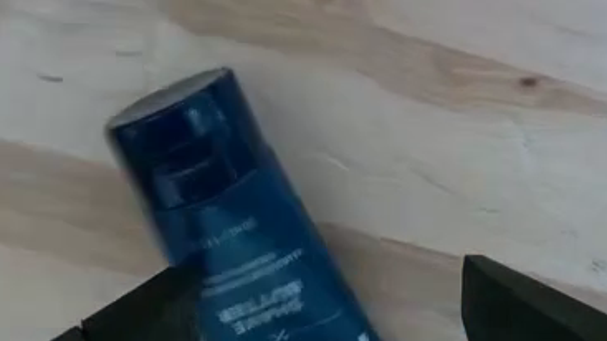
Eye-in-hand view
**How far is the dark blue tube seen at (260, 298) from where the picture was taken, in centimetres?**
It's 11.8 centimeters away.

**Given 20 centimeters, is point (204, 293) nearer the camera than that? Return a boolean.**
True

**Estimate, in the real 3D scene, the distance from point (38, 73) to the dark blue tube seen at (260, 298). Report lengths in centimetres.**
About 7.4 centimeters.

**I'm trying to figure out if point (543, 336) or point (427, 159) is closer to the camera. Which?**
Point (543, 336) is closest.

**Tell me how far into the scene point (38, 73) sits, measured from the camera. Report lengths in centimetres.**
12.4 centimeters.

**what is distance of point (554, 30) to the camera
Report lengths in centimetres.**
Approximately 12.7 centimeters.

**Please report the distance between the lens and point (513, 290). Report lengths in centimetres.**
Roughly 8.8 centimeters from the viewpoint.

